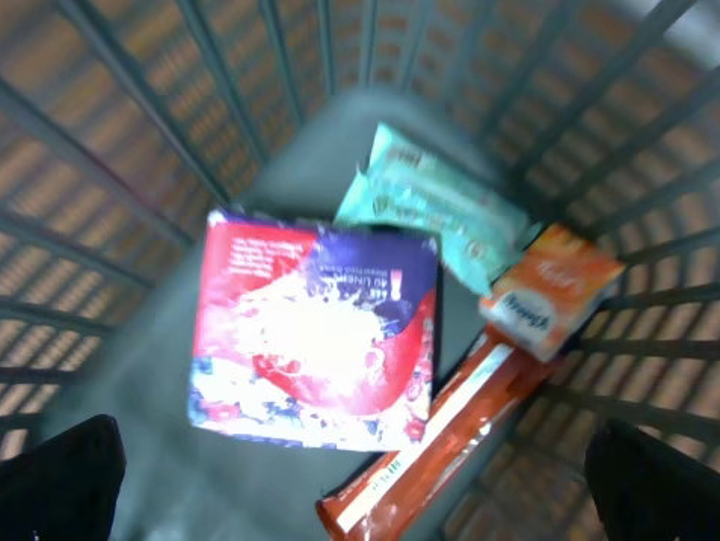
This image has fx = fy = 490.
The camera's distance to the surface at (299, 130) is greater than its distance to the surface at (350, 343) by 2.2 inches.
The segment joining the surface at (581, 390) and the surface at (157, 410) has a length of 10.0 inches.
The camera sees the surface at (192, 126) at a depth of 9.2 inches.
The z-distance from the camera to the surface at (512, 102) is 10.9 inches.
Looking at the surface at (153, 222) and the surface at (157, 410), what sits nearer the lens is the surface at (153, 222).
